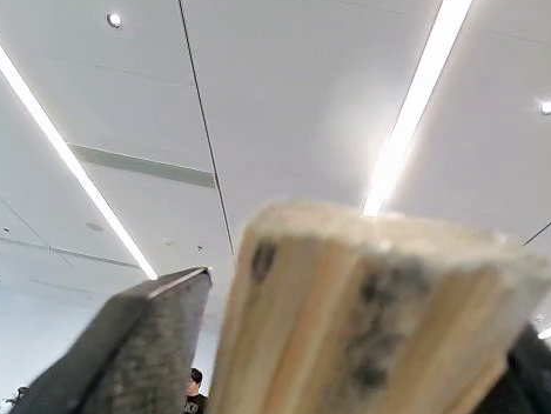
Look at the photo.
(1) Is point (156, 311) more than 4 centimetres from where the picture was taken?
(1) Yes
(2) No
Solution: (1)
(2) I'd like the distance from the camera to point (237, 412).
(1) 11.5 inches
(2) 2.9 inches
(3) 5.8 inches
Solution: (2)
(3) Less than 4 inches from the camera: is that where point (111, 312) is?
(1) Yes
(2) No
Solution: (1)
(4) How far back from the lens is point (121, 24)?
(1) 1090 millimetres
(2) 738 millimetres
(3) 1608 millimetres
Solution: (3)
